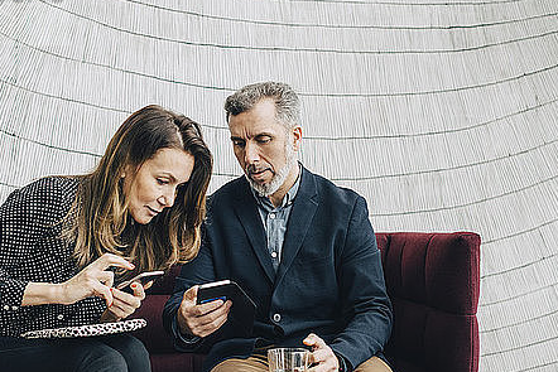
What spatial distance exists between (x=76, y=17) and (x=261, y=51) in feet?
2.35

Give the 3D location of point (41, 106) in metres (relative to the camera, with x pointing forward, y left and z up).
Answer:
(2.72, 0.87, 0.29)

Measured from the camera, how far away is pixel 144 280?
195 centimetres

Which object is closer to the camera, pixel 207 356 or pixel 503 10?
pixel 207 356

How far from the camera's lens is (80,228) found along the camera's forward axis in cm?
188

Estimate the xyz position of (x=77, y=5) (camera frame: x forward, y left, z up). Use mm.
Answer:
(2816, 759, 680)

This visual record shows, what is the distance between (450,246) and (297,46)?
4.05 ft

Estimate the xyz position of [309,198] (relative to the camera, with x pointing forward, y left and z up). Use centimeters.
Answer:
(228, -9, -4)

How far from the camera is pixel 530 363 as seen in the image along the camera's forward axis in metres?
2.92

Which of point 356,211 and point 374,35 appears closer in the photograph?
point 356,211

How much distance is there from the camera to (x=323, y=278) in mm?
2182

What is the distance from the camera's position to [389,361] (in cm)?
216

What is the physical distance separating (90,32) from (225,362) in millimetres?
1432

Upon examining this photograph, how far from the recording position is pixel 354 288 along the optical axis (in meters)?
2.13

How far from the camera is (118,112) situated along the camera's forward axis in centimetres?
279

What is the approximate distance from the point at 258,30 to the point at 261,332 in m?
1.31

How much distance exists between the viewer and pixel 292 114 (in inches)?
90.0

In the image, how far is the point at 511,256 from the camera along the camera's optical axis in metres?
2.97

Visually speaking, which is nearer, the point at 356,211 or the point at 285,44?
the point at 356,211

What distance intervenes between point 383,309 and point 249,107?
0.71 m

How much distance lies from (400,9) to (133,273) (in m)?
1.66
